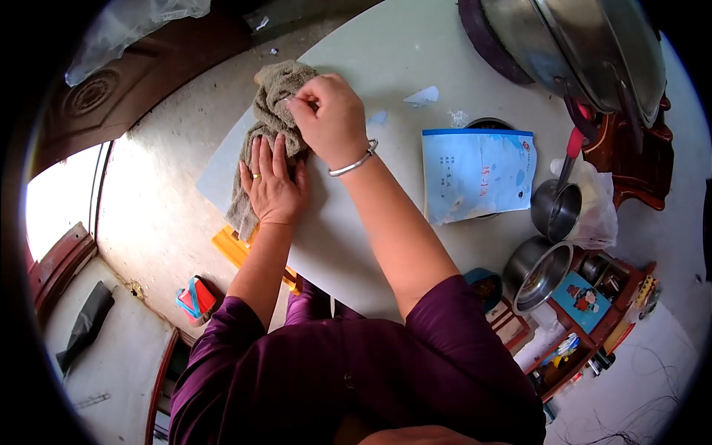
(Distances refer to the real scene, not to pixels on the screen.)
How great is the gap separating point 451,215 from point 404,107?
0.691ft

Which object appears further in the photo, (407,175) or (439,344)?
(407,175)

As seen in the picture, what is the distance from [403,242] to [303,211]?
191 millimetres

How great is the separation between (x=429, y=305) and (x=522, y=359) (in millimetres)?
2635

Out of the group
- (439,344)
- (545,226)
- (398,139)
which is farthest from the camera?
(545,226)

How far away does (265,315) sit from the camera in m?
0.292

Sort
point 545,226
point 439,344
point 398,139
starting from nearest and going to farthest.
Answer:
point 439,344 → point 398,139 → point 545,226

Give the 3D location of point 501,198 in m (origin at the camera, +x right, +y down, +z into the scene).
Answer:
(0.256, -0.063, 0.407)

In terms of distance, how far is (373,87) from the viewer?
1.041 ft

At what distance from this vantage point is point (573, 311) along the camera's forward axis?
1.388 metres

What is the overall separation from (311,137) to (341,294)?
352 millimetres

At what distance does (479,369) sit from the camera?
0.178 meters

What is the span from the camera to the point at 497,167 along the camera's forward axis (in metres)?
0.368

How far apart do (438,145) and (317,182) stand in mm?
212

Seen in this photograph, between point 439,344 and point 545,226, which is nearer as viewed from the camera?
point 439,344

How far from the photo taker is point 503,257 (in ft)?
1.787

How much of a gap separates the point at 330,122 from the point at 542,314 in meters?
2.501

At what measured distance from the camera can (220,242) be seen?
68.5cm

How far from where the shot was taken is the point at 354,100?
225 millimetres

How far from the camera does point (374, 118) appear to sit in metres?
0.340

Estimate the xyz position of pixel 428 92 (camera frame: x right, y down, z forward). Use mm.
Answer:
(93, -234, 331)

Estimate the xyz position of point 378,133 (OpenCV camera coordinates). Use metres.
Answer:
(0.007, -0.157, 0.350)

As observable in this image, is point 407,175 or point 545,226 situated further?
point 545,226
